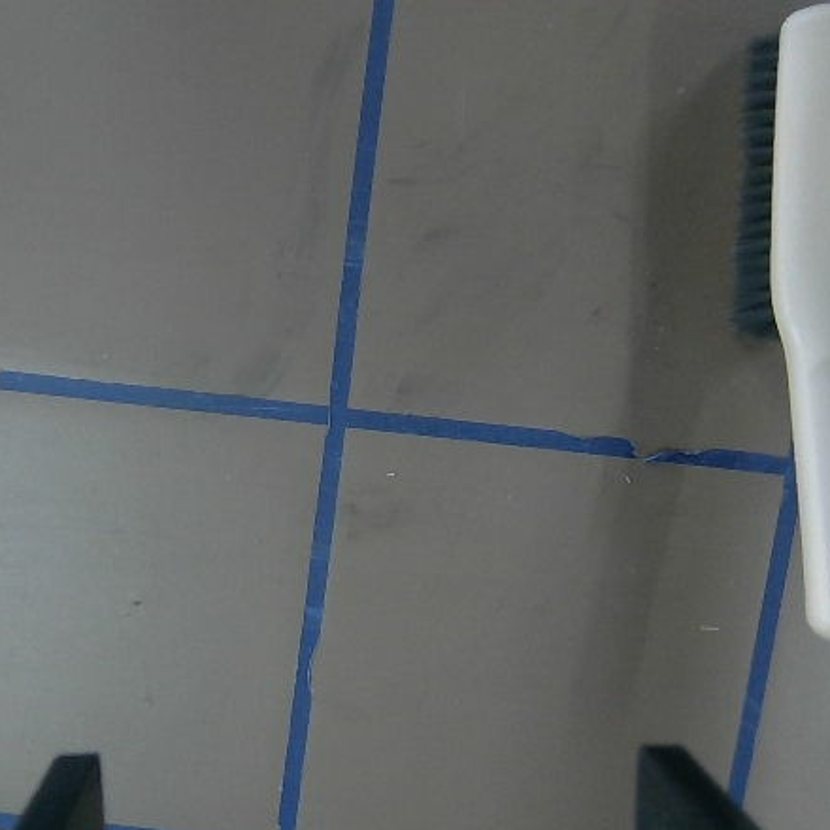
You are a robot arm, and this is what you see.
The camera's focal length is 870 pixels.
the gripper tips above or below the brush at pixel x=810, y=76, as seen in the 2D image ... below
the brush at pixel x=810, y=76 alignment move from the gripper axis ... right 0.210 m, up 0.202 m
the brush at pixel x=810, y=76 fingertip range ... 0.375 m
